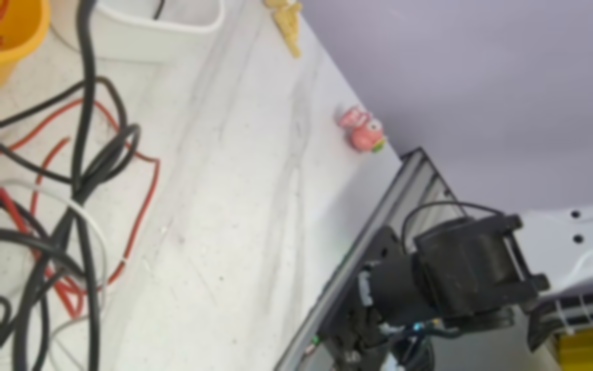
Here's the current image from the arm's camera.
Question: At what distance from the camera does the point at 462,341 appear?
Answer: 61.7 cm

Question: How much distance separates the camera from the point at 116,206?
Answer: 31.8 cm

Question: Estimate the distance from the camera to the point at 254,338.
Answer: 37.3 cm

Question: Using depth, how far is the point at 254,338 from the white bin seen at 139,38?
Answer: 25.1 cm

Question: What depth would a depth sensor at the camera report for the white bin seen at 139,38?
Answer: 34.3 cm

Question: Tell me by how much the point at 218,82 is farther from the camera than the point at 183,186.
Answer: 9.3 cm

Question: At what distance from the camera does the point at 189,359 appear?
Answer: 31.7 cm

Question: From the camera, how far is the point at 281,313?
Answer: 40.6 cm

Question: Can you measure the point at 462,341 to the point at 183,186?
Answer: 41.9 cm

